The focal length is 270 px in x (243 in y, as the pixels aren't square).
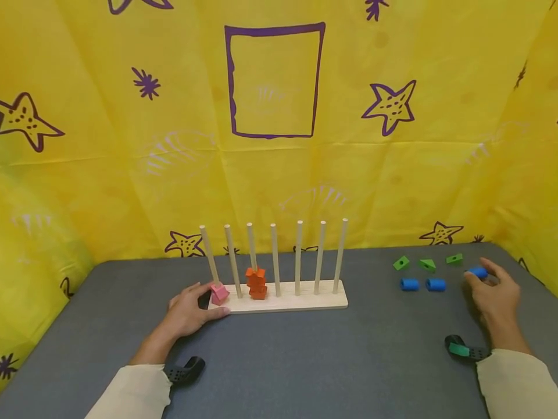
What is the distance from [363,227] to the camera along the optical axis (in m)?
0.66

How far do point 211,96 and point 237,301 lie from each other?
42.9cm

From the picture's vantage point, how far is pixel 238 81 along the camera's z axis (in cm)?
42.8

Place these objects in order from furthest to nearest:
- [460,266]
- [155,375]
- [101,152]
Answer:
[460,266]
[101,152]
[155,375]

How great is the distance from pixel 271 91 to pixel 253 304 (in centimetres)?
43.7

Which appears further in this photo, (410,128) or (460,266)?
(460,266)

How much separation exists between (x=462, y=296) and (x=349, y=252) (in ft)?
0.85

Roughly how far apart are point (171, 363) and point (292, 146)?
0.46m

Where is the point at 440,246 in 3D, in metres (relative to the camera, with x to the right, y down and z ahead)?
(0.417, 0.106, 0.686)

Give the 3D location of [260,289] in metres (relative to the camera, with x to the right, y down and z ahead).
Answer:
(-0.037, 0.175, 0.532)

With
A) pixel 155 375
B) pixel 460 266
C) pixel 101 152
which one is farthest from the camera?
pixel 460 266

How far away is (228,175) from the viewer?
1.768ft

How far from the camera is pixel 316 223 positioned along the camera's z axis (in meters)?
0.63

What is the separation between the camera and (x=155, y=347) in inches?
16.39

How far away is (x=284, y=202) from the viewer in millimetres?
574

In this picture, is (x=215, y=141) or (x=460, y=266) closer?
(x=215, y=141)

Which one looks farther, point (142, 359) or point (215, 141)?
point (215, 141)

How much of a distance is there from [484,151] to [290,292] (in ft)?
1.63

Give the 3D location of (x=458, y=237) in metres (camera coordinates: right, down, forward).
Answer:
(0.463, 0.079, 0.681)

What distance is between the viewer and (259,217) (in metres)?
0.60

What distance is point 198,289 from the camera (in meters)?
0.53

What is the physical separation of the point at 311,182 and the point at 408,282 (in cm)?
31.5

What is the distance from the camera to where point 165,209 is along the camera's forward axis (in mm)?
591
